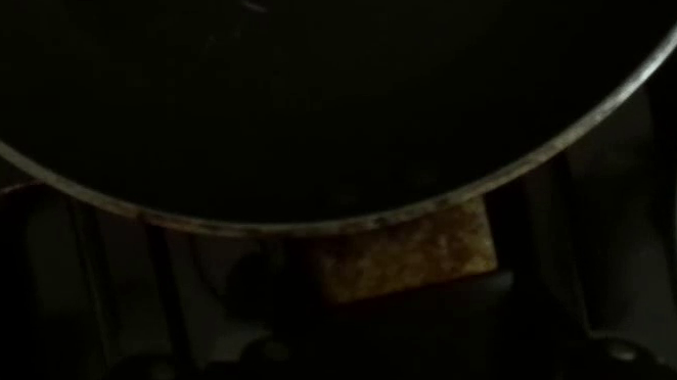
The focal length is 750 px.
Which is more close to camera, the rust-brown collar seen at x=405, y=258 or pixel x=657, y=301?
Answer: The rust-brown collar seen at x=405, y=258.
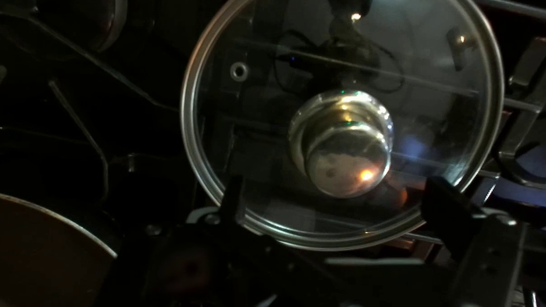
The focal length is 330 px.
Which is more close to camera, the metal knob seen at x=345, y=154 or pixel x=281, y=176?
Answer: The metal knob seen at x=345, y=154.
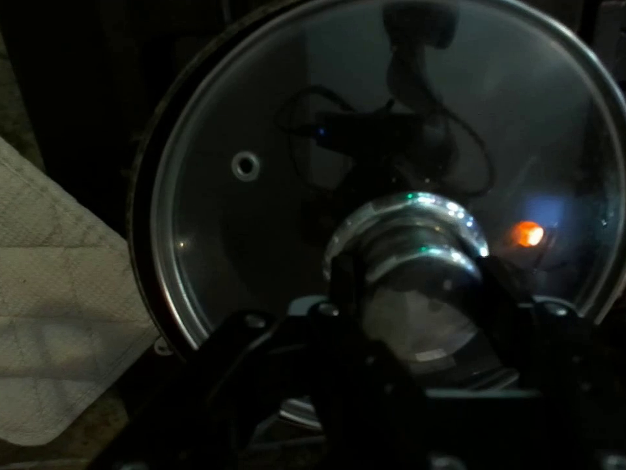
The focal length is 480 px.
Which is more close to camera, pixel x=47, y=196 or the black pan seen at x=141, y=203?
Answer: The black pan seen at x=141, y=203.
